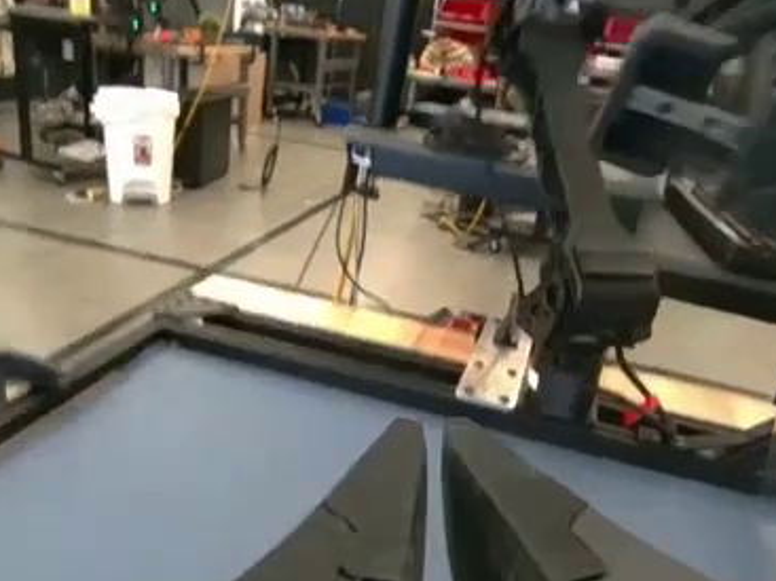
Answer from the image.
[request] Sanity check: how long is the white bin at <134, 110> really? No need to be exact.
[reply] About 24in, I think.
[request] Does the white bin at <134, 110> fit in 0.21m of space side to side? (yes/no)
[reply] no
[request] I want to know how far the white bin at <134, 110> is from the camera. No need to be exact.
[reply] The depth is 145in.
